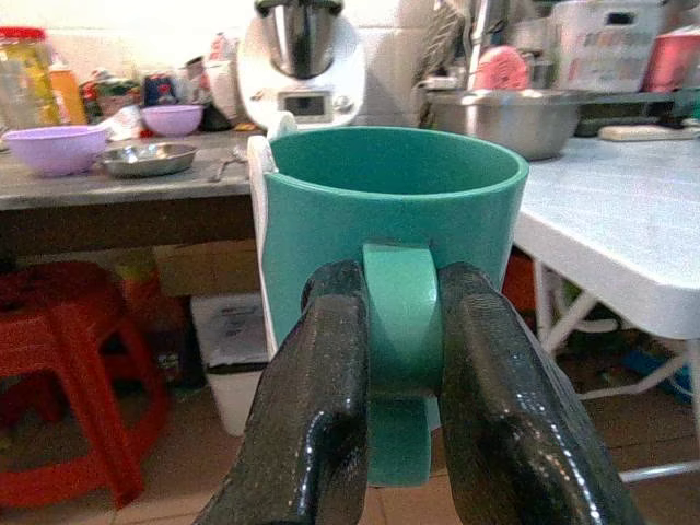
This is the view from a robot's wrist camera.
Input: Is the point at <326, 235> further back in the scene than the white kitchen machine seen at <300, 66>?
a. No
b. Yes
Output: a. No
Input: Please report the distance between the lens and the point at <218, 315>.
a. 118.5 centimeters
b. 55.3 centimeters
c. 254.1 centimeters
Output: a. 118.5 centimeters
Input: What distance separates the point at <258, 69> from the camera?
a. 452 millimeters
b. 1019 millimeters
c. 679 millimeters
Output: b. 1019 millimeters
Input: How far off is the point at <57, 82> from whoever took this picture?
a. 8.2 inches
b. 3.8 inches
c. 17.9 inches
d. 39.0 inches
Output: d. 39.0 inches
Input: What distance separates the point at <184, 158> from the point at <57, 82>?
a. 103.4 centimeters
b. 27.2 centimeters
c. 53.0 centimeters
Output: c. 53.0 centimeters
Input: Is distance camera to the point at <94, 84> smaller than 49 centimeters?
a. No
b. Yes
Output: a. No
